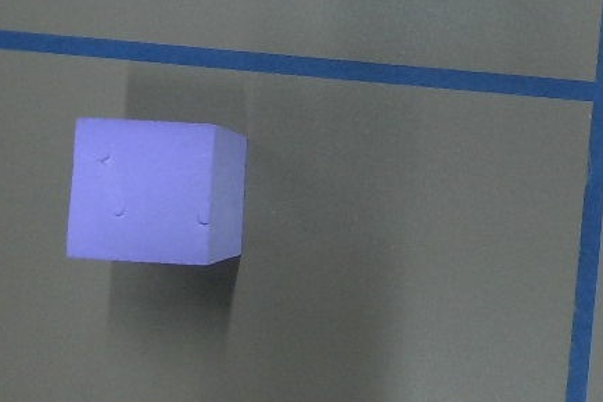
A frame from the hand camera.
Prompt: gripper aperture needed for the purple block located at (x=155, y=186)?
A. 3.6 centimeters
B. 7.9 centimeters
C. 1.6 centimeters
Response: B

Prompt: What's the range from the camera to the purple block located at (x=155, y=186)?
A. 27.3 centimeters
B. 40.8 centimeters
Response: A

